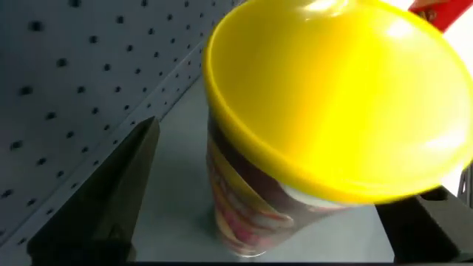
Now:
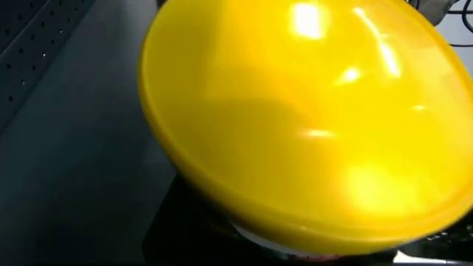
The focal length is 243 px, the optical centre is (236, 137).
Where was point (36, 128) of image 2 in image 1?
[171, 135]
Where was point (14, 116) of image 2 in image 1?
[158, 117]
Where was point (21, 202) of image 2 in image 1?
[145, 210]
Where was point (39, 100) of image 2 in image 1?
[179, 106]
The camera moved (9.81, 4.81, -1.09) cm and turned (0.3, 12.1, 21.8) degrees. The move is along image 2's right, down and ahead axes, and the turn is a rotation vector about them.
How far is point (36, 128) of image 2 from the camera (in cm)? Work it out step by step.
Match in image 1: (171, 135)
Lens distortion: small
Without the rotation = (171, 135) rotated by (-0.3, -12.1, -21.8) degrees = (118, 173)
Shift in x = 118 - 36 = 82 px
Pixels from centre = 118 - 236 = -118 px
Depth = (focal length * move right - pixels from centre * move ahead) / shift = (243 * 9.81 - (-118) * (-1.09)) / 82 = (2383.83 - 128.62) / 82 = 2255.21 / 82 = 27.5 cm
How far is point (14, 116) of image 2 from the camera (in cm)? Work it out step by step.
Match in image 1: (158, 117)
Lens distortion: small
Without the rotation = (158, 117) rotated by (-0.3, -12.1, -21.8) degrees = (96, 160)
Shift in x = 96 - 14 = 82 px
Pixels from centre = 96 - 236 = -140 px
Depth = (focal length * move right - pixels from centre * move ahead) / shift = (243 * 9.81 - (-140) * (-1.09)) / 82 = (2383.83 - 152.6) / 82 = 2231.23 / 82 = 27.2 cm
